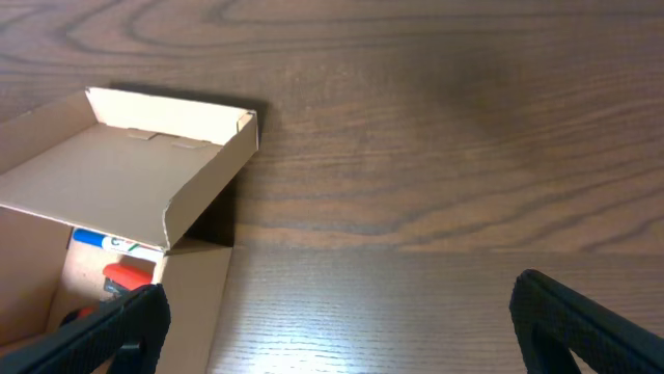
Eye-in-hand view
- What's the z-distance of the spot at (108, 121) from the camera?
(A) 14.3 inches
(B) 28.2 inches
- (A)
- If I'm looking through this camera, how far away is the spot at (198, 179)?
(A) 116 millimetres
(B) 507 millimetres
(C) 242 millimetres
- (C)
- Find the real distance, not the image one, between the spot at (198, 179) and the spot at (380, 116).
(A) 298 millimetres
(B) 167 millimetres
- (B)
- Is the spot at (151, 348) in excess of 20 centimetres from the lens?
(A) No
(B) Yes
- (A)
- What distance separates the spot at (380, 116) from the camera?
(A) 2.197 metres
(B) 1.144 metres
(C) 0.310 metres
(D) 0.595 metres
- (C)
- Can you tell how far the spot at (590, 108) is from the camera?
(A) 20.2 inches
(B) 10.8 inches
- (B)
